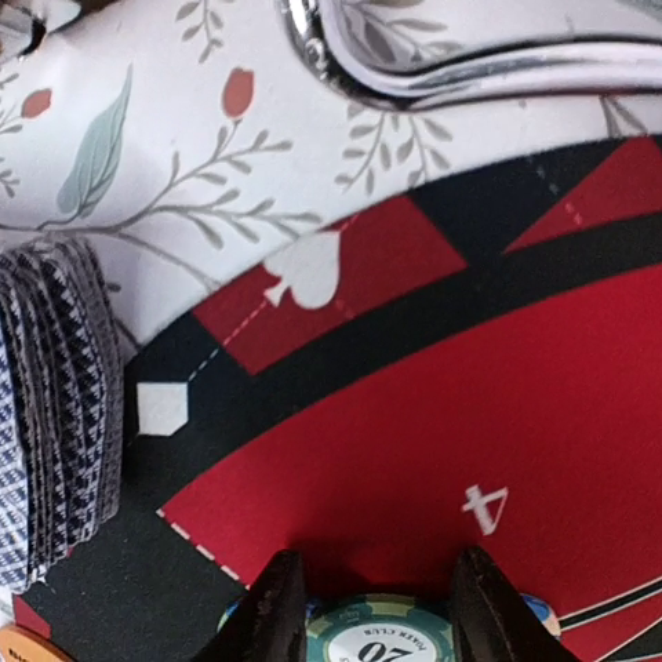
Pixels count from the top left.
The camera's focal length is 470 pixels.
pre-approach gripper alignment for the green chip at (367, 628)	Left 0.2 centimeters and down 0.7 centimeters.
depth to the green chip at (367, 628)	8.6 centimeters.
